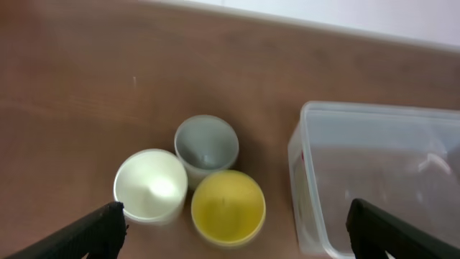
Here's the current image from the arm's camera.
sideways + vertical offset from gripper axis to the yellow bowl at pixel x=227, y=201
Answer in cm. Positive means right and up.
-1, -14
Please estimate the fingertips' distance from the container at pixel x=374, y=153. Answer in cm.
39
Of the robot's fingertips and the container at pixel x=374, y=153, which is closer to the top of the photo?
the container at pixel x=374, y=153
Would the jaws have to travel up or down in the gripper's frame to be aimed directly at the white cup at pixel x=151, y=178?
down
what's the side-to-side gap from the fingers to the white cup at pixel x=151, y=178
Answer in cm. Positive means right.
-10
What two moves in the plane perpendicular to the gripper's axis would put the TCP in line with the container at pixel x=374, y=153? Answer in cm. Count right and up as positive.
24, -14
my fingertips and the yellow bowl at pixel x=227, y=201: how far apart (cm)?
21
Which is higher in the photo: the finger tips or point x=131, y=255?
the finger tips
